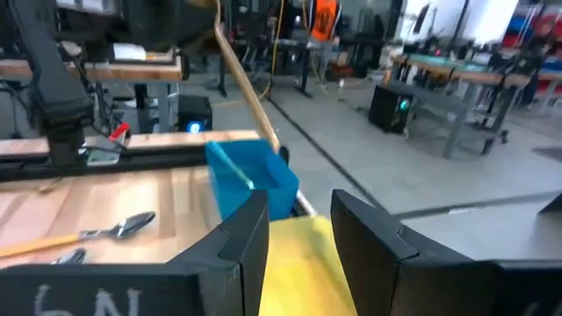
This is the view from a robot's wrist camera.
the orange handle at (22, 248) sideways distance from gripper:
left: 336 mm
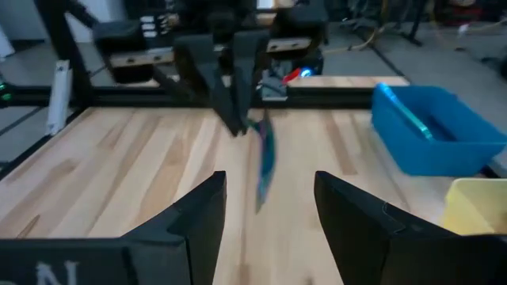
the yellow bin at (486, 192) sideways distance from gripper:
right: 252 mm
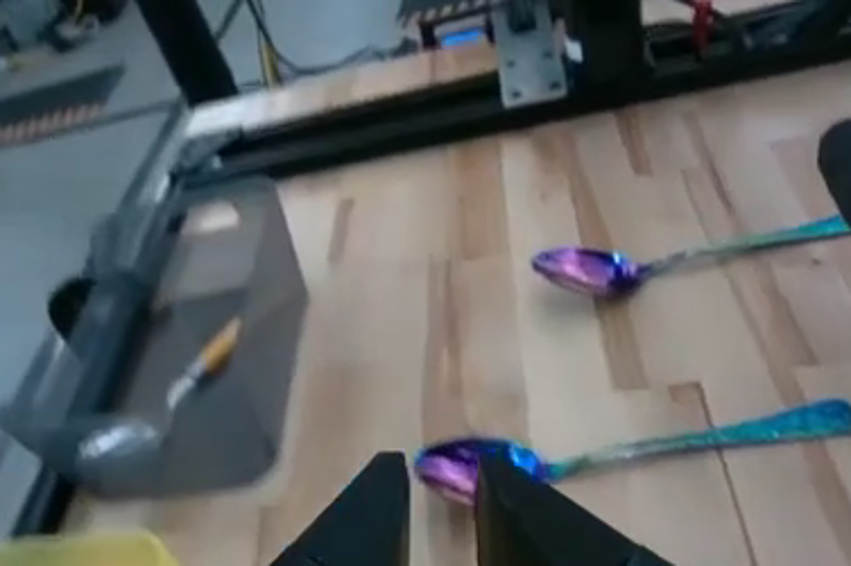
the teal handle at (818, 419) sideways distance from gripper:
right: 193 mm
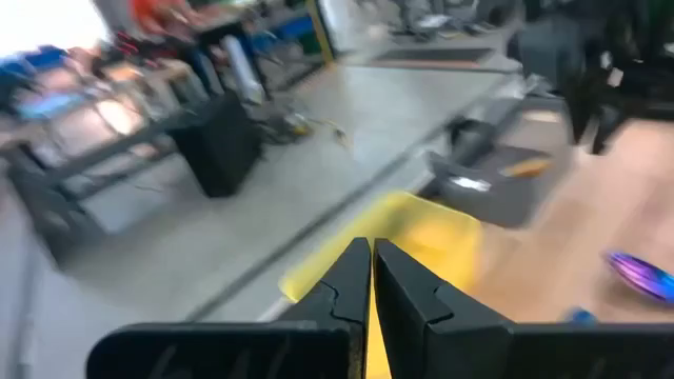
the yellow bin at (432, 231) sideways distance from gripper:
right: 99 mm
